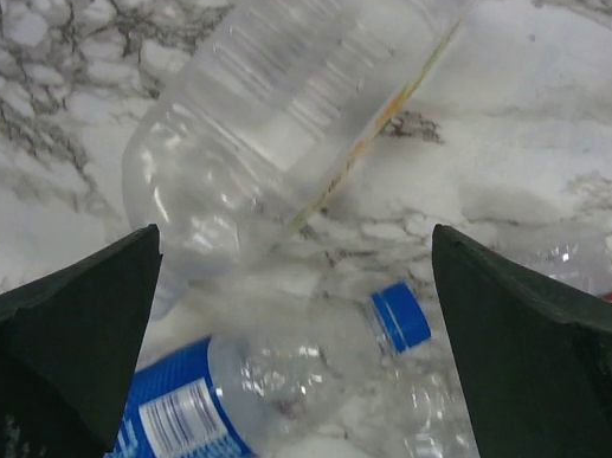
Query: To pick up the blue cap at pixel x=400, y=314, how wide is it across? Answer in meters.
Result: My estimate is 0.019 m.
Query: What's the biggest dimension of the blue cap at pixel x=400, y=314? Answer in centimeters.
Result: Approximately 2.8 cm.
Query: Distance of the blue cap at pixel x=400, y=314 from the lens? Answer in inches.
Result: Roughly 8.3 in.
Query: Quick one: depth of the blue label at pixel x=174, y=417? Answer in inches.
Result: It's roughly 7.9 in from the lens.
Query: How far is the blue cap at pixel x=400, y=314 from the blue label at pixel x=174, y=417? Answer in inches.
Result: I'd say 4.3 in.
